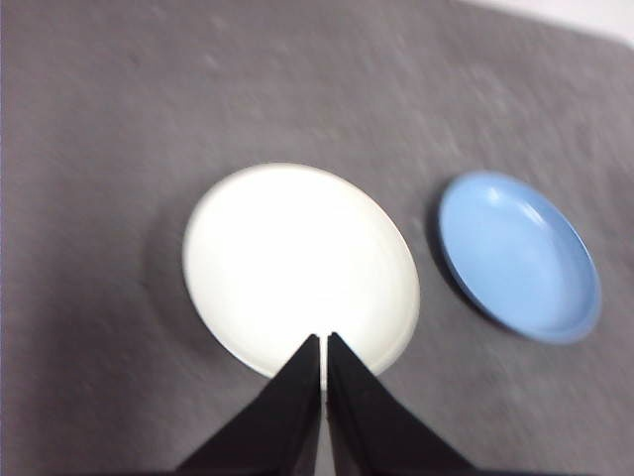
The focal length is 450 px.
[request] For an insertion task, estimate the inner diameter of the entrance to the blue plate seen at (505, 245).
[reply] 19 cm
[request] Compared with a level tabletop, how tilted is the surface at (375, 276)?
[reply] 24°
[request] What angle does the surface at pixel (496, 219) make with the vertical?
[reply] 89°
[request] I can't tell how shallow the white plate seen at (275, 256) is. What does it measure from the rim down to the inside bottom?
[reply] 2 cm
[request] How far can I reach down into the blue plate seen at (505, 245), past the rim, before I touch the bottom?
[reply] 2 cm
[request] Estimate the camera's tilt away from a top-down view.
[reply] 37°
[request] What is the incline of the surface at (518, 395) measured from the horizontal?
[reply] 0°
